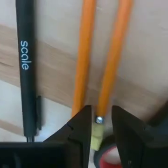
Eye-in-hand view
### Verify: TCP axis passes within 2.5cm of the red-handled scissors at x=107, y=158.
no

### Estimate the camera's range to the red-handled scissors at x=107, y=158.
13.1cm

